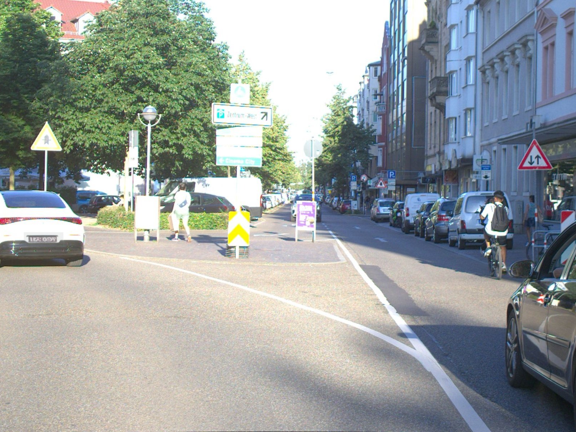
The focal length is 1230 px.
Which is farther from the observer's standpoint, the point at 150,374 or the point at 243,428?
the point at 150,374

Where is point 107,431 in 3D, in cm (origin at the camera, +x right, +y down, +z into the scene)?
(-117, 139, 800)

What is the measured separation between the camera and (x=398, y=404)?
29.9 feet

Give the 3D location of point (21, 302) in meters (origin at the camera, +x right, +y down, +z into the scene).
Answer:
(-3.68, 1.18, 16.97)

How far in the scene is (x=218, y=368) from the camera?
1086cm

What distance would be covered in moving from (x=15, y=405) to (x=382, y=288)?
1200cm

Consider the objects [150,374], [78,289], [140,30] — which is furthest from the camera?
[140,30]

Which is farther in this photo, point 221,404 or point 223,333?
point 223,333

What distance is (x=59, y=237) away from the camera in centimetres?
2221

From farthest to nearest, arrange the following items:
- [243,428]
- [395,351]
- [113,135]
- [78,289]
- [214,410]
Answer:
[113,135]
[78,289]
[395,351]
[214,410]
[243,428]

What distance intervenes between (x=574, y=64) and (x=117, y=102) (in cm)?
1761

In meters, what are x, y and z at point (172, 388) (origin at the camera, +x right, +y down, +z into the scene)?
(-0.91, 1.35, 9.73)

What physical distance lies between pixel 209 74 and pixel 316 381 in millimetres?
41791

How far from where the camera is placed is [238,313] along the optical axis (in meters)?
15.8

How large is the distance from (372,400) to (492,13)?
188 feet

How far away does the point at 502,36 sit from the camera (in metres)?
61.1

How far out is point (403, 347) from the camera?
12.5m

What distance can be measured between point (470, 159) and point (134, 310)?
57.7 m

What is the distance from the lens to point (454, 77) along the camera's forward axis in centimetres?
7856

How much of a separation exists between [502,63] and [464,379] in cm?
5100

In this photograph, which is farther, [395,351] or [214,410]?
[395,351]

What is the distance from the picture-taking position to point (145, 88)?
4926cm

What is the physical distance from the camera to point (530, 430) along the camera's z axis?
8.22 m
